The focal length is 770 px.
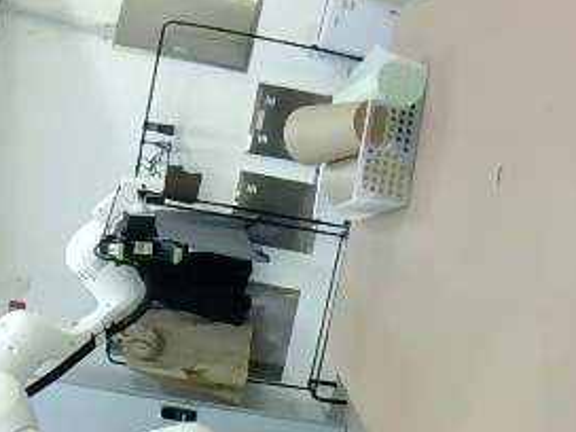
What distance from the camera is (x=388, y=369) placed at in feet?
3.009

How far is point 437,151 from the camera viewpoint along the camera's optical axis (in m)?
0.894

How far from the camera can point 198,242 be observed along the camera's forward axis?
14.032 ft

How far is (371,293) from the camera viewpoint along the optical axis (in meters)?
1.068

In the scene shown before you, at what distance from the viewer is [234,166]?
166.66 inches

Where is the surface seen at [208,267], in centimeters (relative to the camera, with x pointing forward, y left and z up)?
(428.0, 44.3, -28.5)

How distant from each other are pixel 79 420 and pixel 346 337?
10.345 feet

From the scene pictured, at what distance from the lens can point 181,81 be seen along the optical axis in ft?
13.515

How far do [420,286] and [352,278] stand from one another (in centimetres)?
34.6

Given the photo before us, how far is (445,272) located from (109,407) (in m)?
3.487

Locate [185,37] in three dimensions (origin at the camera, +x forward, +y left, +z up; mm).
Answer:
(4075, 550, 973)

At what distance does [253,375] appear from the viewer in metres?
4.504

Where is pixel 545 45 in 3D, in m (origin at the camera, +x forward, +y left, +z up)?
(0.641, -0.222, 0.154)

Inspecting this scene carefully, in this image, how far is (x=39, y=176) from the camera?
4.106 metres

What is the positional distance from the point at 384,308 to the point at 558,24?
475 millimetres

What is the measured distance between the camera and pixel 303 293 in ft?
14.473

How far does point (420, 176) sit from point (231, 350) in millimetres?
3480

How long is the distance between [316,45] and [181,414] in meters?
2.086
